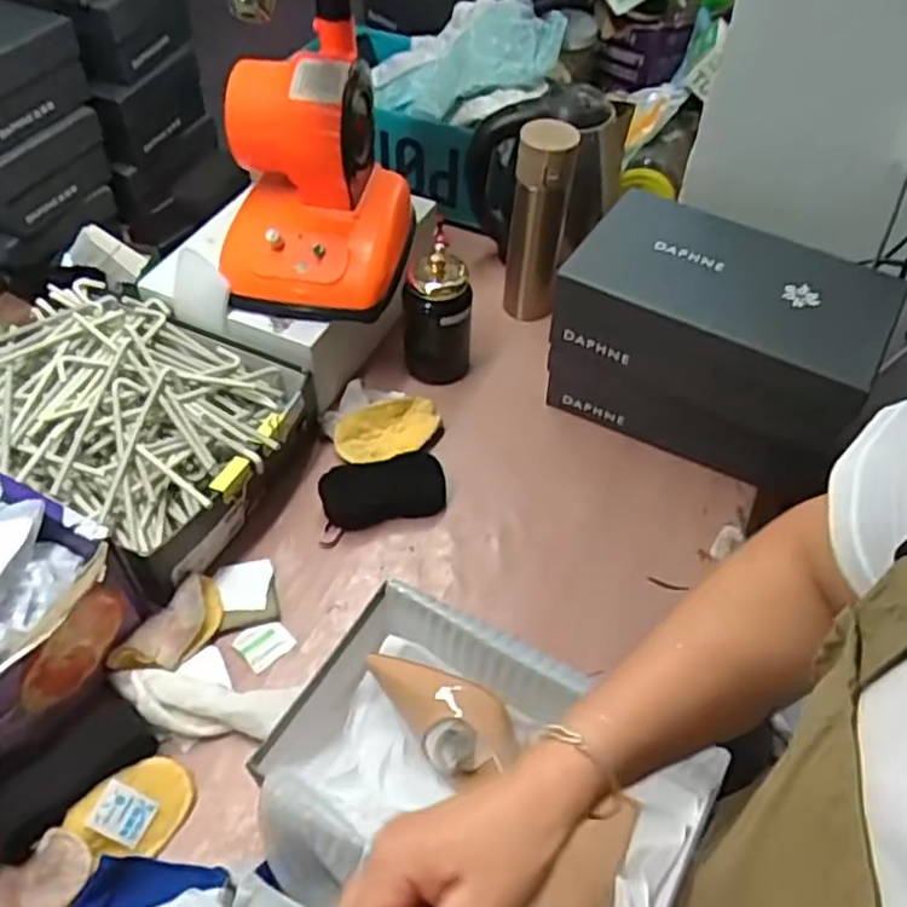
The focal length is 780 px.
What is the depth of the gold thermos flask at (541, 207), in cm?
92.2
